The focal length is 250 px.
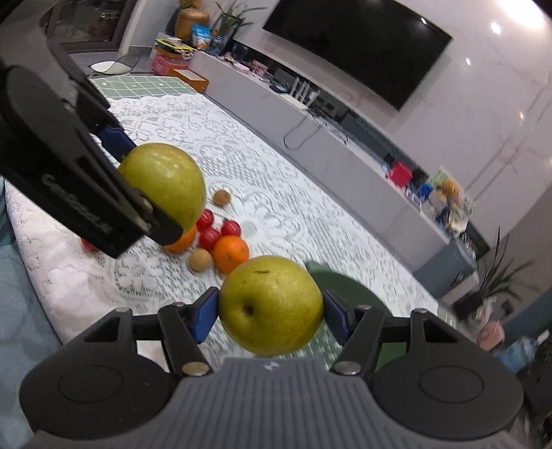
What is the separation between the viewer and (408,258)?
1.549 m

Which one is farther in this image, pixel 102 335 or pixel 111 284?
pixel 111 284

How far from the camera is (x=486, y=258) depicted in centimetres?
143.2

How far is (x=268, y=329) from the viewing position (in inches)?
4.67

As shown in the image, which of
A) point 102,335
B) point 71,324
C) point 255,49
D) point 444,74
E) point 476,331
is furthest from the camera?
point 255,49

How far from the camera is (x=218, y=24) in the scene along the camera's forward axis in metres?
1.703

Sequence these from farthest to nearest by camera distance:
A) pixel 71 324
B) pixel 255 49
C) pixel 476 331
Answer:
1. pixel 255 49
2. pixel 476 331
3. pixel 71 324

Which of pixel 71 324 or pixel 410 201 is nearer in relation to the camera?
pixel 71 324

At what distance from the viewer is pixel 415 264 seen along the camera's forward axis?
5.035ft

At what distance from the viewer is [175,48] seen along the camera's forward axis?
159.0 centimetres

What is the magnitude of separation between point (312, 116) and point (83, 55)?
2.267 metres

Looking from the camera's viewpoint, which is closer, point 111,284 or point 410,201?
point 111,284

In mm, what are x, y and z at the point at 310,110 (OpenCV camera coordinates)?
(272, -857, 1664)

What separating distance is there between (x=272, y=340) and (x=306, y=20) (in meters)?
2.028

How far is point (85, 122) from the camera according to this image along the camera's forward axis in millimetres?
124

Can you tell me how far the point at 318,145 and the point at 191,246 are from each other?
1448 millimetres

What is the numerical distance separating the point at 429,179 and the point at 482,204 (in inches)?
18.27

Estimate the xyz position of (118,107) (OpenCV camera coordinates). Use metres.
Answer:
(-0.335, -0.272, 0.444)

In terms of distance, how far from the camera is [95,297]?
21.5 centimetres

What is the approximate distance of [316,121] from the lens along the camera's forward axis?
5.142ft

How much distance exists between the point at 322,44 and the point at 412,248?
1.515 metres

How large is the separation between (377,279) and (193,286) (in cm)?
36.8

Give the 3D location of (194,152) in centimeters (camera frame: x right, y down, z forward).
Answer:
(-15.0, -15.4, 46.8)
